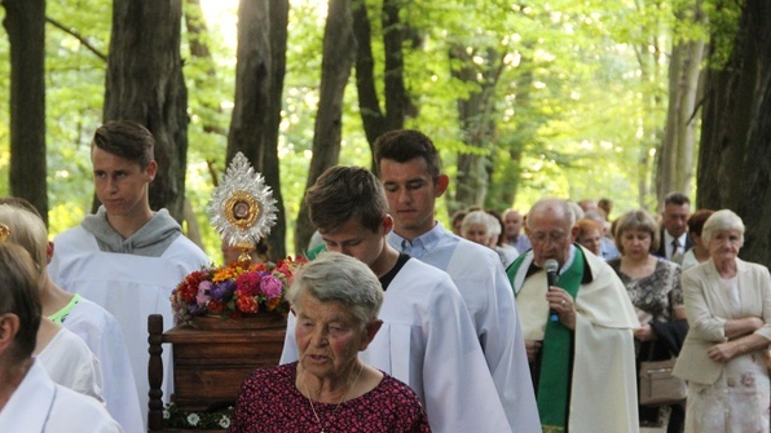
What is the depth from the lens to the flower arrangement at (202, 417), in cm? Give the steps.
Opposite edges: (163, 414), (231, 418)
True size parallel to the image plane ~ 29.6 cm
Size in pixels = sqrt((231 - 163)**2 + (418 - 414)**2) = 68 px
Focal length ~ 1570 px
Distance from the camera = focal length * true size / size in pixels = 1570 * 29.6 / 68 = 683.4 cm
